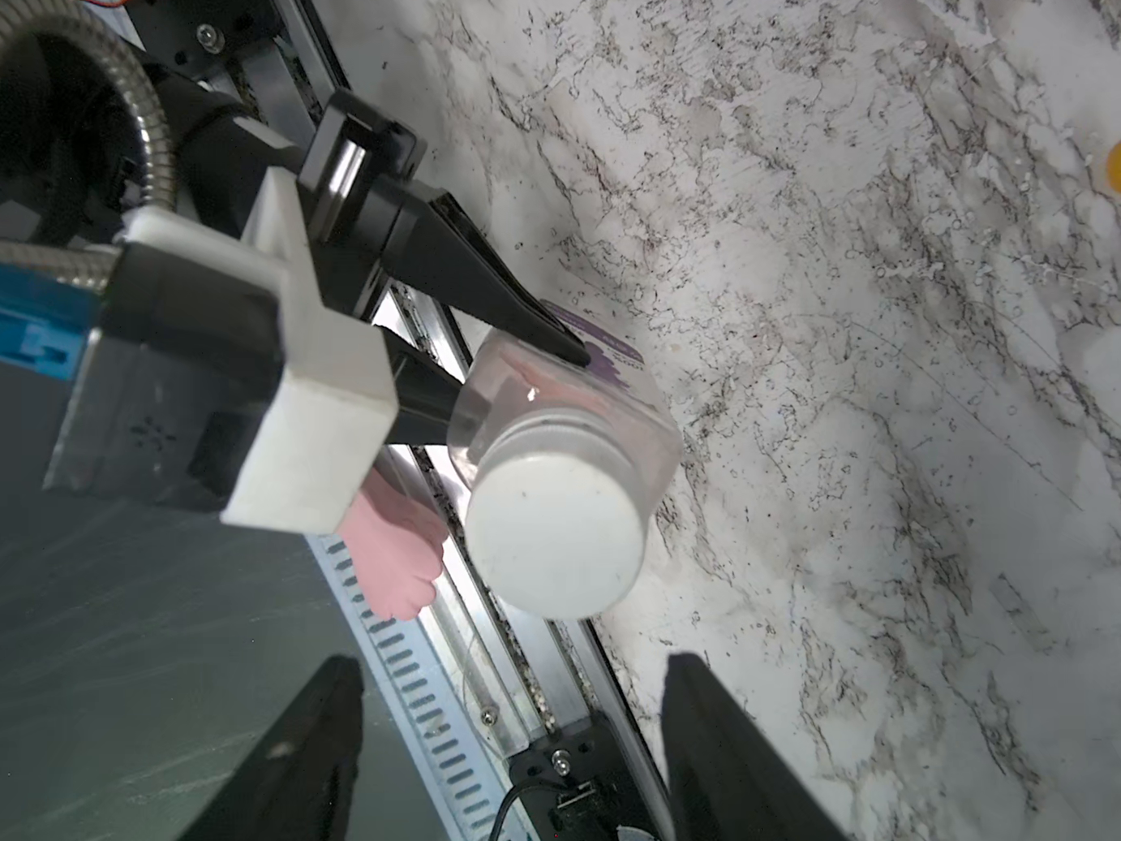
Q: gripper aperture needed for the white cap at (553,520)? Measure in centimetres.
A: 4.1cm
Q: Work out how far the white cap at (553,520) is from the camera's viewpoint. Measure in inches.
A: It's 4.8in away.
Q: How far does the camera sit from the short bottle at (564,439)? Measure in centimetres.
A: 12.2cm.
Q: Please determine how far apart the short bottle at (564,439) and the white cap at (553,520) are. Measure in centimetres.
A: 1.7cm
